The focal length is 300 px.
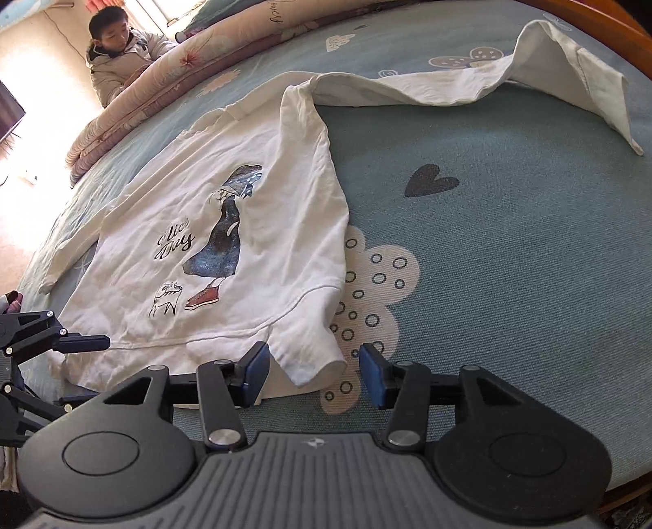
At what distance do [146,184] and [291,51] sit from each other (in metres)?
0.49

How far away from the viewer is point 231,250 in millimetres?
261

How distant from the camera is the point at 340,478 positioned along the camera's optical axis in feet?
0.15

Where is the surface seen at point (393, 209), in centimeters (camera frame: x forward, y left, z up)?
(21.2, -5.6, 5.2)

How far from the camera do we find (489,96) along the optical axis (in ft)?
0.75

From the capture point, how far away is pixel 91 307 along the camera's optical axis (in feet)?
1.13

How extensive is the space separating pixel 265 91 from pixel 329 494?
18.62 inches

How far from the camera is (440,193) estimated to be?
20.1 cm

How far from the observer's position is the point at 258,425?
0.17 m

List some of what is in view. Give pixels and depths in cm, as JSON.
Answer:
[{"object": "bed", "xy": [509, 252], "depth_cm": 15.7}]

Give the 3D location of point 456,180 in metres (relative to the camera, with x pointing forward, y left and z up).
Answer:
(0.199, -0.104, 0.073)

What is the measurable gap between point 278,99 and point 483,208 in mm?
331

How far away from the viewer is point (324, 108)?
0.33 meters

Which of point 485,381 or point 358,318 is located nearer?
point 485,381

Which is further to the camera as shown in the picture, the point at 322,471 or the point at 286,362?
the point at 286,362

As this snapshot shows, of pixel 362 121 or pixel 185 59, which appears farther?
pixel 185 59

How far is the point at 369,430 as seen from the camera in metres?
0.15

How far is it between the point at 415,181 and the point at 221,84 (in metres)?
0.72
